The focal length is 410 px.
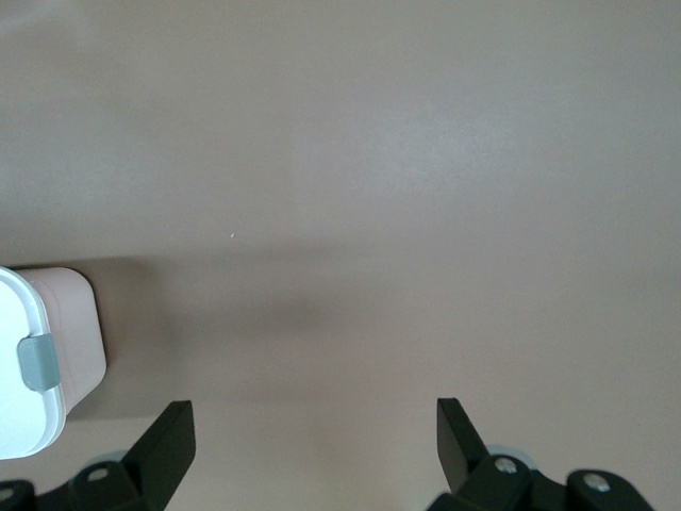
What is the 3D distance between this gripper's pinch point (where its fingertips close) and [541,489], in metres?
0.09

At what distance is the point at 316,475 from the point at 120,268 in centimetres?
44.2

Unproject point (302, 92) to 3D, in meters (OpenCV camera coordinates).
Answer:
(-0.055, -0.225, 0.560)

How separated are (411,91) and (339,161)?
0.13 m

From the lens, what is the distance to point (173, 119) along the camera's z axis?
0.57 m

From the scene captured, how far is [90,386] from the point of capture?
0.59 metres

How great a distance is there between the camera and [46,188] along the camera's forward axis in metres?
0.60

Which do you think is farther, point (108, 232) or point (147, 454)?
point (108, 232)

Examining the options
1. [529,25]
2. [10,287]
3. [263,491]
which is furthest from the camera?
[263,491]

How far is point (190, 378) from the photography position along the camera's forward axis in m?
0.64

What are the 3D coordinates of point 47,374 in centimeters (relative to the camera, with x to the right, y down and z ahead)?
(-34.9, 13.8, 48.1)

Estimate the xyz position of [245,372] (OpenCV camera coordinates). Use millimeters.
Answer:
(-150, 176, 631)

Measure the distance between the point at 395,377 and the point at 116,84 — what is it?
58.1 cm

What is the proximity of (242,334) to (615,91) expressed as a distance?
619 millimetres

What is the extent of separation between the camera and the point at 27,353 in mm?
472

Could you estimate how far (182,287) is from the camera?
613 mm

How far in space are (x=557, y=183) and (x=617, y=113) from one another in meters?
0.12

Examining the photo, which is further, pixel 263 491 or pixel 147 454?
pixel 263 491

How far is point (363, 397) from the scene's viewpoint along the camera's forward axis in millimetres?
628

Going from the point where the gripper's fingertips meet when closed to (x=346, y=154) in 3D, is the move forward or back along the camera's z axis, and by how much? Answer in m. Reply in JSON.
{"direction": "forward", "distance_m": 0.407}

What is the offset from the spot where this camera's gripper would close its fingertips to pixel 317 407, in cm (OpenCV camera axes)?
(-2.8, 17.2, 47.0)

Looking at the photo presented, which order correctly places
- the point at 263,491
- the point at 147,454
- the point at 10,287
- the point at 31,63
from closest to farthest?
the point at 147,454, the point at 10,287, the point at 31,63, the point at 263,491

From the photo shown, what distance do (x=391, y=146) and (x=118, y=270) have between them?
44.1cm

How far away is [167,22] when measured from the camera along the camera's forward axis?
1.816ft

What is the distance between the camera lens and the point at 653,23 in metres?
0.52

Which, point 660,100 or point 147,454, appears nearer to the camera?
point 147,454

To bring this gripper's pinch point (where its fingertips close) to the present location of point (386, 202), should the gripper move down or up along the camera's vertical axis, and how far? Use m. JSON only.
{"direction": "up", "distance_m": 0.136}
